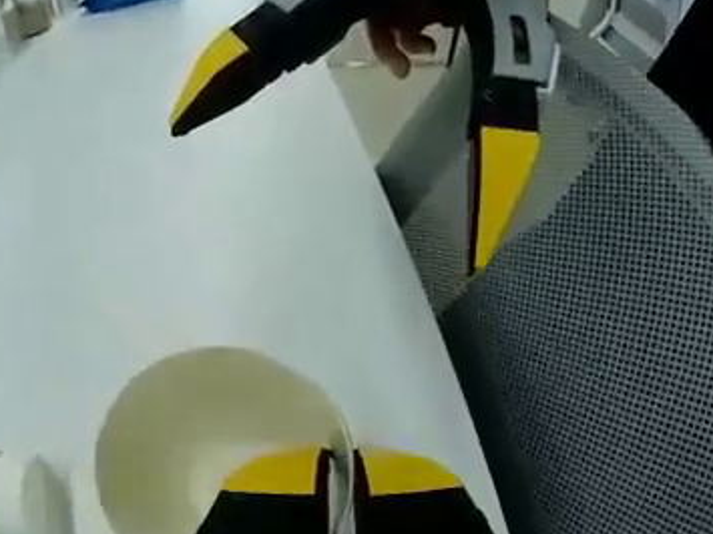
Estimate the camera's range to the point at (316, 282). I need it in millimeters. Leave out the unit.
268

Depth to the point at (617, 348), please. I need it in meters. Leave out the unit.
0.205

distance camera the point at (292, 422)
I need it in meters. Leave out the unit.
0.122

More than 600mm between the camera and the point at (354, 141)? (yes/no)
no

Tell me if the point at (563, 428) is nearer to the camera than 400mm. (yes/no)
yes

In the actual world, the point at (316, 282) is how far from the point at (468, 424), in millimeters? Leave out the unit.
128

